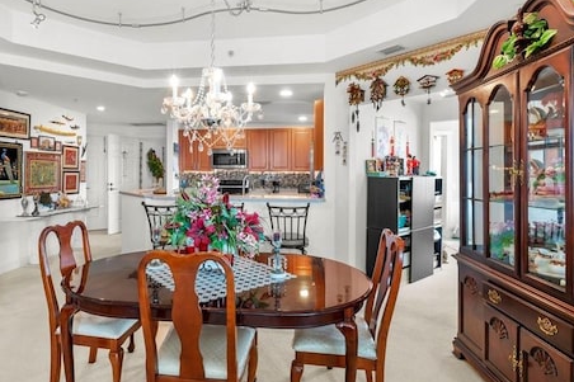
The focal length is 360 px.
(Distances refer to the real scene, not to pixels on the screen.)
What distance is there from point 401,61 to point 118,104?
407 centimetres

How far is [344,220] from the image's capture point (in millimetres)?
4434

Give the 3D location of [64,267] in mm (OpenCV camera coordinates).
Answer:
(-1408, 479, 2129)

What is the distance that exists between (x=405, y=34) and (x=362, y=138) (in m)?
1.49

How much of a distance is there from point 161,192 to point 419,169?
3955 mm

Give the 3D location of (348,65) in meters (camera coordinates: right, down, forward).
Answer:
(0.67, -1.41, 4.05)

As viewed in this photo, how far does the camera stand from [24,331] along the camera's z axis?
9.42ft

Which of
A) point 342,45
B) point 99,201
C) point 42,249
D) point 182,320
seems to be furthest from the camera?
point 99,201

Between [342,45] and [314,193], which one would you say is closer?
[342,45]

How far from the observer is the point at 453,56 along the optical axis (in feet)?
11.0

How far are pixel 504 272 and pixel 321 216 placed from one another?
7.65ft

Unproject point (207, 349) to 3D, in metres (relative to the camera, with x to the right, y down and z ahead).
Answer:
(-0.41, 0.81, 1.84)

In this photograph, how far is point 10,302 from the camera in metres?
3.47

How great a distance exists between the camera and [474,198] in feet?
8.97

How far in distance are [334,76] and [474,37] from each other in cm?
156

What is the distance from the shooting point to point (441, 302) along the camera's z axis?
161 inches

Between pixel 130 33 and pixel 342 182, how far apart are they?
9.64ft

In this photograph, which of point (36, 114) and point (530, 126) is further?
point (36, 114)

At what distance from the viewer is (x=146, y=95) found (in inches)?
185

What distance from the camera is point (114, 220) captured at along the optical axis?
288 inches

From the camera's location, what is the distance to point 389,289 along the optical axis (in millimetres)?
1999

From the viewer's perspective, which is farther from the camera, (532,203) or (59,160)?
(59,160)

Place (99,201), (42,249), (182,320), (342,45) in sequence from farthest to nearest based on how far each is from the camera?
(99,201), (342,45), (42,249), (182,320)
